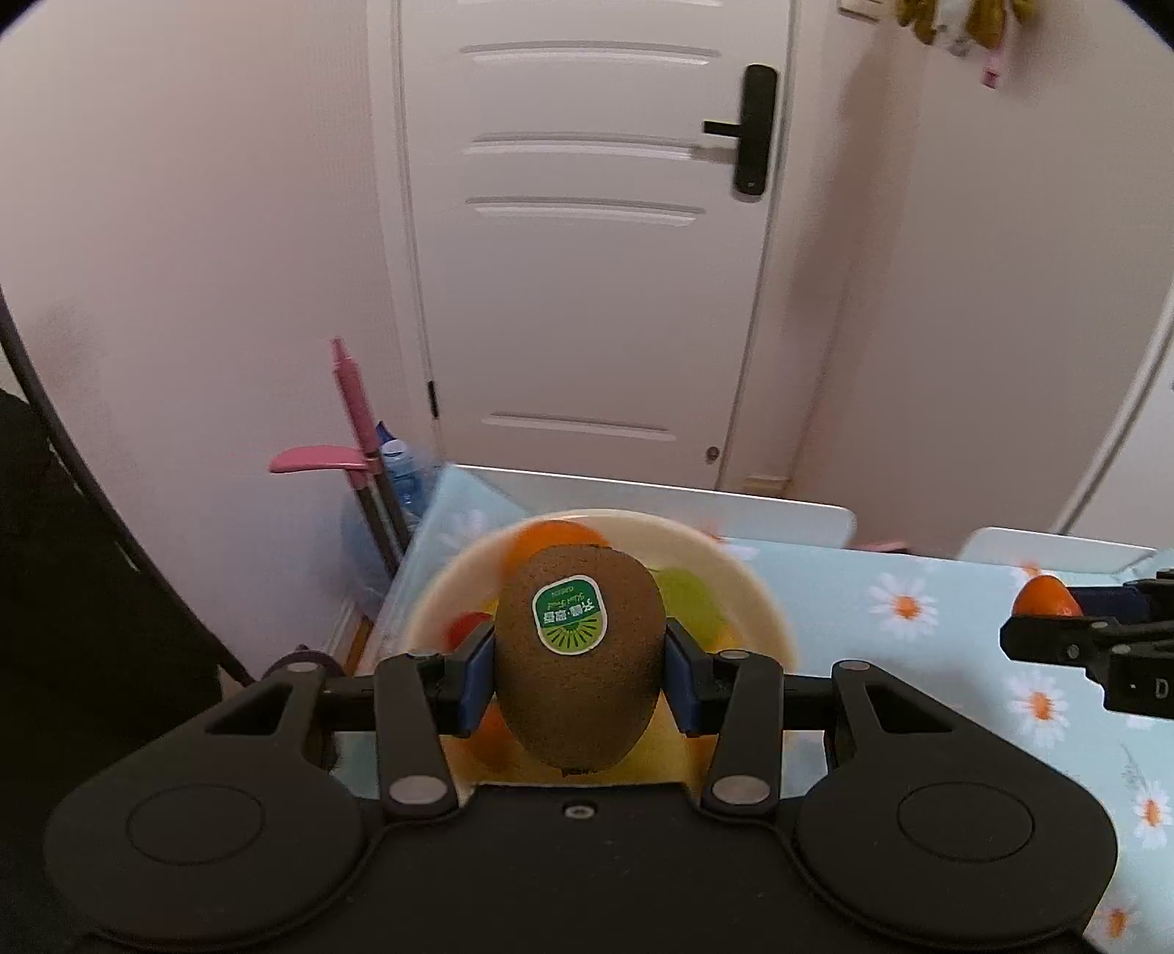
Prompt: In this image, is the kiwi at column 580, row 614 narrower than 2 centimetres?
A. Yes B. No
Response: B

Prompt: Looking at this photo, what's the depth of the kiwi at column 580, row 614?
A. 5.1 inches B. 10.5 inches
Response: A

